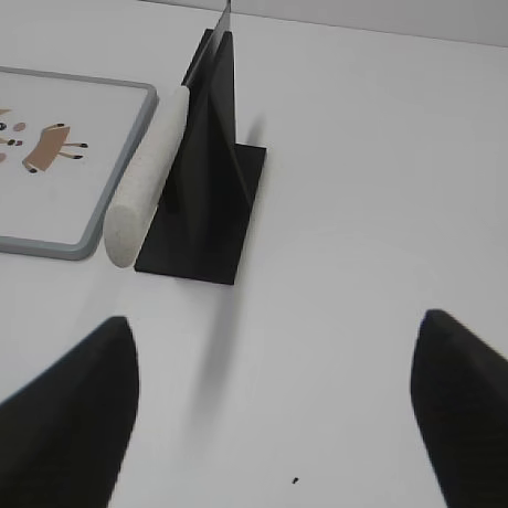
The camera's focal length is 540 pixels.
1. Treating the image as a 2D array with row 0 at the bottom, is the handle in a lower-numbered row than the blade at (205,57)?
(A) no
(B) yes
B
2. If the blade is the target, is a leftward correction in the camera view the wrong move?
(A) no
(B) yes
A
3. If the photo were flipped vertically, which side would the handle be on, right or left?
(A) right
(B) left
B
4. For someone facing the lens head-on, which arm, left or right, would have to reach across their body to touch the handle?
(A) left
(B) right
A
